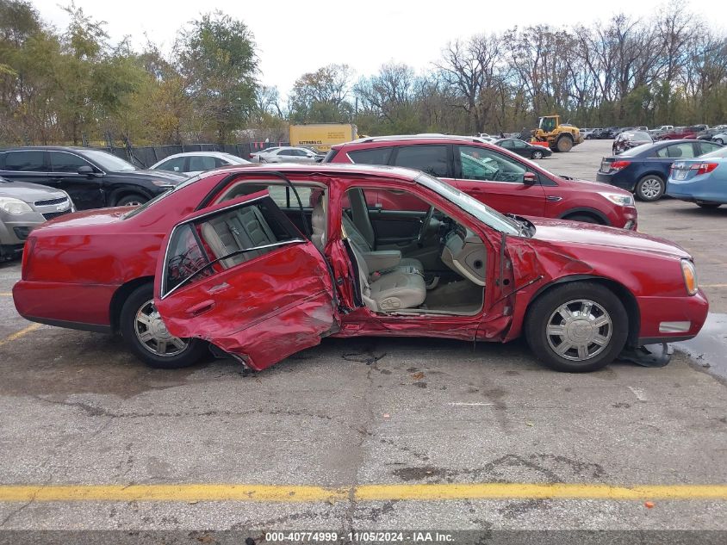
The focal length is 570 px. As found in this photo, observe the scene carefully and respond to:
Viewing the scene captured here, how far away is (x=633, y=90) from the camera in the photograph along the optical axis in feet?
248

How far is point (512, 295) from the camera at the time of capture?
430 centimetres

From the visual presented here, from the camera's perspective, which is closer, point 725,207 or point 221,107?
point 725,207

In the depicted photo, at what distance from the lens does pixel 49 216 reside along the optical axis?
9.31 metres

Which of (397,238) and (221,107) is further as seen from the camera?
(221,107)

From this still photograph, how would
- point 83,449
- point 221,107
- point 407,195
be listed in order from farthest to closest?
point 221,107 → point 407,195 → point 83,449

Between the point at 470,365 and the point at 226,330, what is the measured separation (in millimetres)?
1923

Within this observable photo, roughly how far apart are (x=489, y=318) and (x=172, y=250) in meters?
2.43

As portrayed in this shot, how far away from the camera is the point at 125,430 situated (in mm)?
3663

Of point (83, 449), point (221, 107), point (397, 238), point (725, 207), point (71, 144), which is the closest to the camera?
point (83, 449)

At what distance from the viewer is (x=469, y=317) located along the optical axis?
4417 mm

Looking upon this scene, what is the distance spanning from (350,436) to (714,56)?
3465 inches

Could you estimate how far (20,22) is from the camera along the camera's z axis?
27684mm

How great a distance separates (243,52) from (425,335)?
135 feet

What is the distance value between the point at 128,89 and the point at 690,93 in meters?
75.3

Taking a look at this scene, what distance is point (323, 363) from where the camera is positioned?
4.64m

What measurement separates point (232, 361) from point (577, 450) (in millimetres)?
2751

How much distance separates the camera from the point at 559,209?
784 cm

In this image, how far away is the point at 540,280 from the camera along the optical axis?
4.24 meters

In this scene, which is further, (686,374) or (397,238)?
(397,238)

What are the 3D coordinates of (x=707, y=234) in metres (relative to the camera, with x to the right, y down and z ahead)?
(6.12, -0.67, 10.15)

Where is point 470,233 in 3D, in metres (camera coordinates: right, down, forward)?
(0.91, -0.33, 4.83)

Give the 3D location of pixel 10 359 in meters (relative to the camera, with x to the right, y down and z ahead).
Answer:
(-3.06, 0.75, 4.96)
